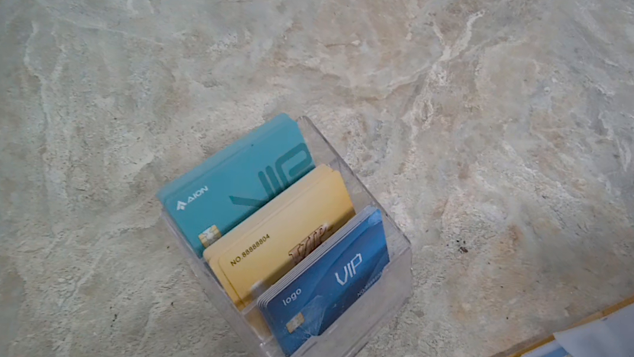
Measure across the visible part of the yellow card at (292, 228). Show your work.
Physical span ~ 8.8 cm
Opposite edges: (220, 282), (346, 189)
Apparent span = sqrt((346 - 220)**2 + (282 - 189)**2) = 157 px
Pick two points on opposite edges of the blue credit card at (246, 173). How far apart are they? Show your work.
Physical span ~ 8.6 cm
Opposite edges: (176, 225), (301, 134)
Apparent span = sqrt((301 - 176)**2 + (225 - 134)**2) = 155 px
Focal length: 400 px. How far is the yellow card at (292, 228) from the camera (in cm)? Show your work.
Depth = focal length * physical span / apparent span = 400 * 8.8 / 157 = 22.4 cm
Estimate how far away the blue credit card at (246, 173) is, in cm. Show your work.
Depth = focal length * physical span / apparent span = 400 * 8.6 / 155 = 22.2 cm
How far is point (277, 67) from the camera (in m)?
0.355
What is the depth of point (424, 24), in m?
0.402
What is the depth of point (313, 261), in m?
0.217
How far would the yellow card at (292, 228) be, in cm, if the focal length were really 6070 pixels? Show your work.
Depth = focal length * physical span / apparent span = 6070 * 8.8 / 157 = 340.2 cm
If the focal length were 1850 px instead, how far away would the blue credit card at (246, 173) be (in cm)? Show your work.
Depth = focal length * physical span / apparent span = 1850 * 8.6 / 155 = 102.6 cm
